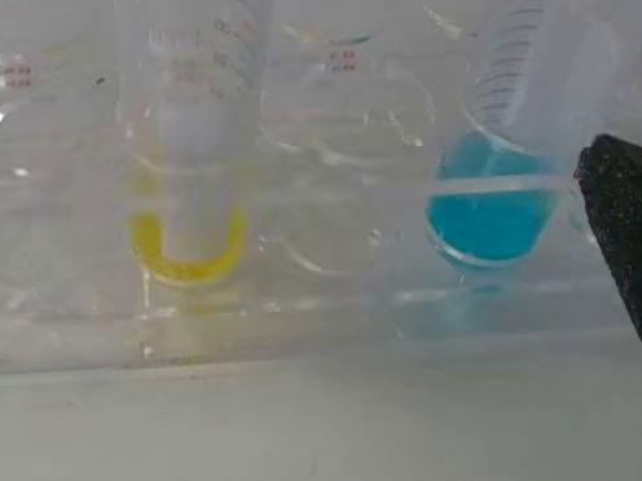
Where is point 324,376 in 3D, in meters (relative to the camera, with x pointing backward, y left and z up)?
(-0.229, 0.000, -0.036)

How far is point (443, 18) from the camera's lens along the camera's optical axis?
325mm

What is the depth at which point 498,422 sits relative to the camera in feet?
0.755

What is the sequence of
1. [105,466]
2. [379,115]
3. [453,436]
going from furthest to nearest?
[379,115], [453,436], [105,466]

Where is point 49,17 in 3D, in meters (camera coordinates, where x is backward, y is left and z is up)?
(-0.298, 0.102, 0.084)

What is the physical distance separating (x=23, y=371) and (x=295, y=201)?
3.79 inches

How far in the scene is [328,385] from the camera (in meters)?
0.228

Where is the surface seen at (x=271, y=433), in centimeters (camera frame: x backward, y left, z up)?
(-21.8, 1.4, -4.9)

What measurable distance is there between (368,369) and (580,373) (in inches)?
2.28

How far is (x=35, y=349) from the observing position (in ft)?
0.717

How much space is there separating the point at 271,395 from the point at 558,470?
2.91 inches

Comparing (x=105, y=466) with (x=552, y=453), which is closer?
(x=105, y=466)

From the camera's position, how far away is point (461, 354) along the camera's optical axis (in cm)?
24.0

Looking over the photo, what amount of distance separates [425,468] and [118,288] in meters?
0.094

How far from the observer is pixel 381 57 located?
1.007 ft

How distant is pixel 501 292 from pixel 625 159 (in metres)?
0.137

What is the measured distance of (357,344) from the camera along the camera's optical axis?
23.7cm

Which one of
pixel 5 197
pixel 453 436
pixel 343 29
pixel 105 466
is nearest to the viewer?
pixel 105 466

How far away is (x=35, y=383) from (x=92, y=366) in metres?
0.016

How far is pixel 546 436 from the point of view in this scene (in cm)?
23.0

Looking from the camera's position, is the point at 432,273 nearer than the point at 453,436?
No

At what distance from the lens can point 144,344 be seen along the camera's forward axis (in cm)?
22.5

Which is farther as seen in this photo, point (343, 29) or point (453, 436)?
point (343, 29)
